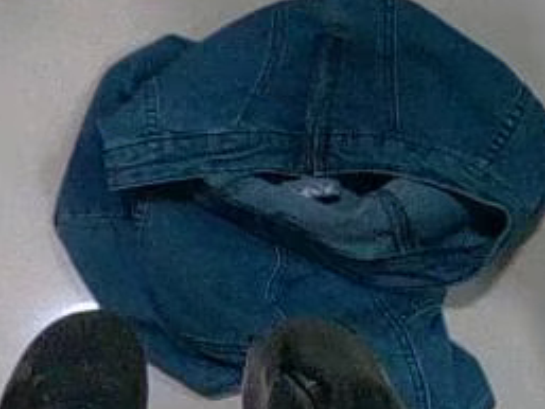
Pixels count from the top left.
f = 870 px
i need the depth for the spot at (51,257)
70.3 cm
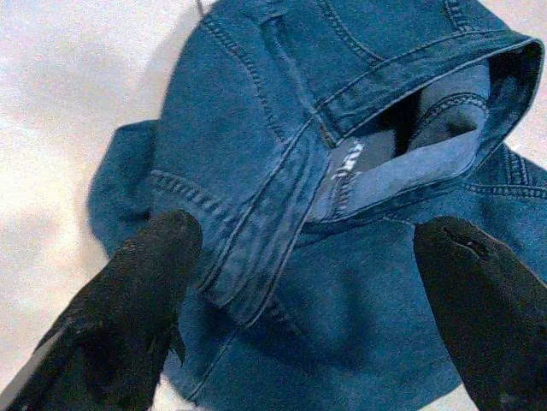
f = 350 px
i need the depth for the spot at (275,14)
24.7 cm
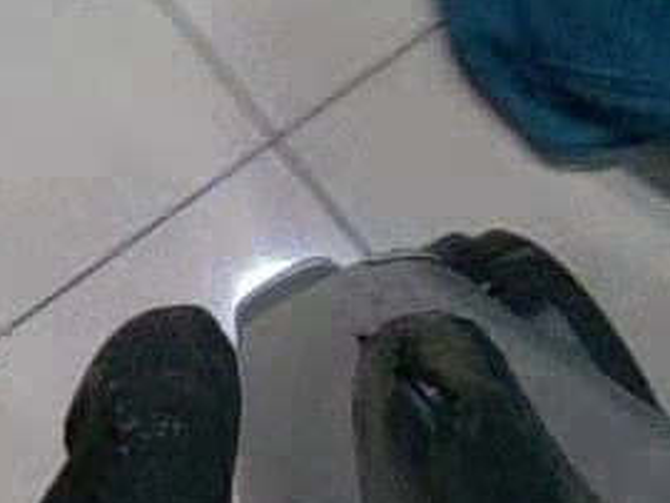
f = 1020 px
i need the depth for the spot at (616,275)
60.5 cm
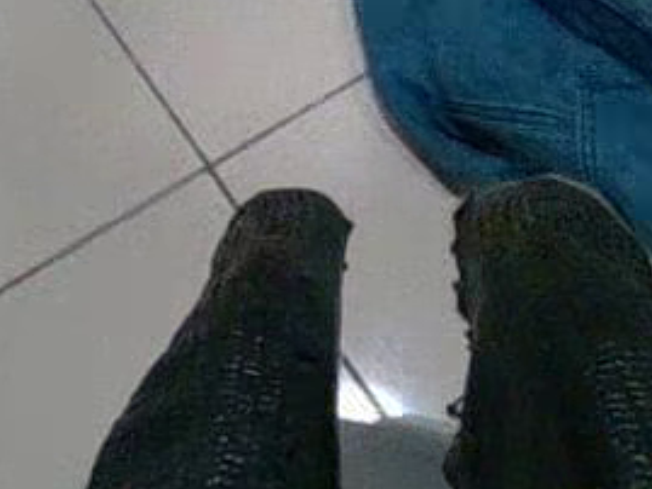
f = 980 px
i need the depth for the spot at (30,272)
65.0 cm
